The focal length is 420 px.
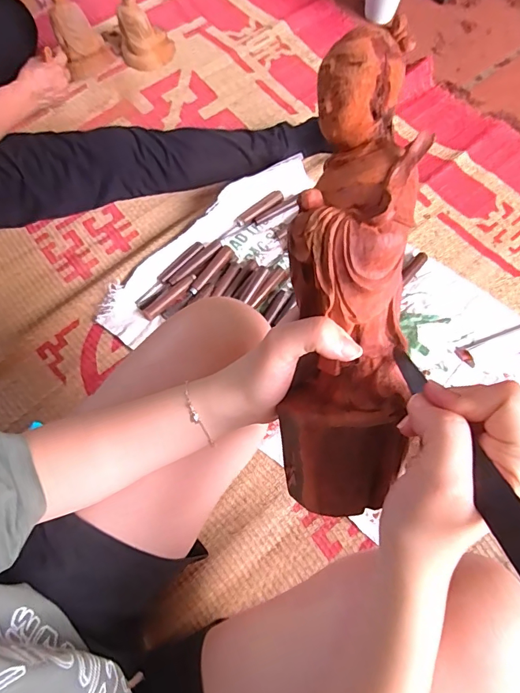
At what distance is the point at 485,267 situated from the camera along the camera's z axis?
805 millimetres

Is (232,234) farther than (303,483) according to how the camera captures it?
Yes

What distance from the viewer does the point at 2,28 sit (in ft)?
3.161

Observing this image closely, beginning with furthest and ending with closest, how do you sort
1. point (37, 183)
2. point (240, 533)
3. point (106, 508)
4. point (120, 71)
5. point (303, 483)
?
point (120, 71), point (37, 183), point (240, 533), point (106, 508), point (303, 483)

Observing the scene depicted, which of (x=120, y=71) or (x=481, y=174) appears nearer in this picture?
(x=481, y=174)

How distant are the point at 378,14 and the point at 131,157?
0.705m

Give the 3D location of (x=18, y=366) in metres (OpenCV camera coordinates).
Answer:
(-0.418, 0.040, 0.706)

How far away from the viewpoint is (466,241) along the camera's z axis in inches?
32.61

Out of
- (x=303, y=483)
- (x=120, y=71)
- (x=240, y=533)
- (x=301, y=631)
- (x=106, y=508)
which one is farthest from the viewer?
(x=120, y=71)

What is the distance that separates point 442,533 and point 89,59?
108.1cm

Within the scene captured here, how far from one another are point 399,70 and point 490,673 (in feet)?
1.134

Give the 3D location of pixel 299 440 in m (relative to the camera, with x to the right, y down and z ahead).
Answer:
(0.024, 0.061, 0.256)

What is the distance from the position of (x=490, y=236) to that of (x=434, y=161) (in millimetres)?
195

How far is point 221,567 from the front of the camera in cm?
57.4

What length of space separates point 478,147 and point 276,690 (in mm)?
1001

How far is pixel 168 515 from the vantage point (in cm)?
35.5

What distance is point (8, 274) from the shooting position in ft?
2.564

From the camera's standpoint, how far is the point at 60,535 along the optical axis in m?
0.343

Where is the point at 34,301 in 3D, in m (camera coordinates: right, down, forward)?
(-0.412, -0.076, 0.760)

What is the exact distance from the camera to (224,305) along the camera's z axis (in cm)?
37.4

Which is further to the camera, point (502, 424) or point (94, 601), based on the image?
point (94, 601)

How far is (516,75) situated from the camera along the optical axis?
3.318 ft

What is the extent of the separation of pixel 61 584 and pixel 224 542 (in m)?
0.285
